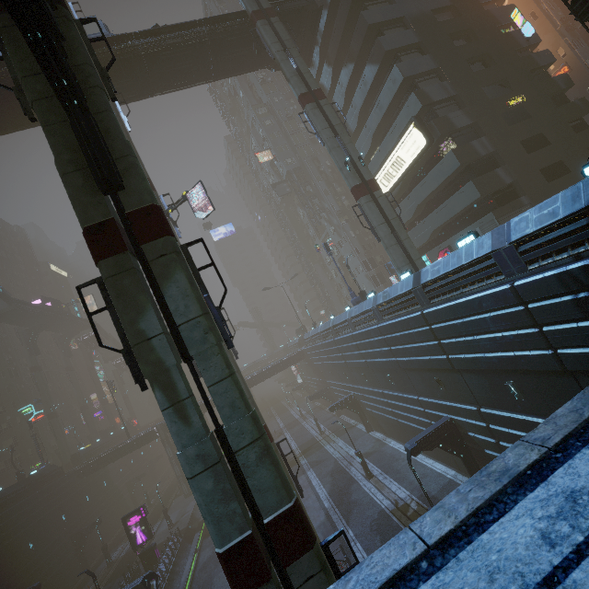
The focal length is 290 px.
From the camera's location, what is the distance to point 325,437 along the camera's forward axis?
4116 cm

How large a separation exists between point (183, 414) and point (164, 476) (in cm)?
7775

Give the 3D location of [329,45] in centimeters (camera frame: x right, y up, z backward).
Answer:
(386, 2787, -3297)

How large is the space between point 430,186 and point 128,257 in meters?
27.2

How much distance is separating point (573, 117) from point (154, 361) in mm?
39526

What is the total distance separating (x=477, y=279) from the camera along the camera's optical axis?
1312cm

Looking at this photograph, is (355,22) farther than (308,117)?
Yes

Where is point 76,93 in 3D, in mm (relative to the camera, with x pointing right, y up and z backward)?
(-6242, 5767, -8445)

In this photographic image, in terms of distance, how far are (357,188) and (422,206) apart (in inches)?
452

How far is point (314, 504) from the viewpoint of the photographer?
26625 millimetres

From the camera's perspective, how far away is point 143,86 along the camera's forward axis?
90.3 ft

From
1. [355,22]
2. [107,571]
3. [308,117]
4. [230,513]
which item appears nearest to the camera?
[230,513]

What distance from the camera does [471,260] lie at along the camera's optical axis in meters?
13.1

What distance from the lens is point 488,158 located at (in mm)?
24906

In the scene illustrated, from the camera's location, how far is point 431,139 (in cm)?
2470

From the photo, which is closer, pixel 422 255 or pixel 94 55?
pixel 94 55

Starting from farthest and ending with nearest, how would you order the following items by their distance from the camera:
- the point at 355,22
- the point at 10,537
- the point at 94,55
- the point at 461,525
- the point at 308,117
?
the point at 10,537
the point at 355,22
the point at 308,117
the point at 94,55
the point at 461,525

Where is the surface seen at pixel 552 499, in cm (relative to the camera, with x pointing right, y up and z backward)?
(170, -135, -194)

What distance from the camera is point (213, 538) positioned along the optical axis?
7.05 metres

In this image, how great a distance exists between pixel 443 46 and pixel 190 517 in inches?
2314

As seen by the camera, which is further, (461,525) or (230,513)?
(230,513)

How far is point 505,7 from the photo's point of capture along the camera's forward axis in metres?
29.3

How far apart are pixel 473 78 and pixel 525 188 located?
1108 centimetres
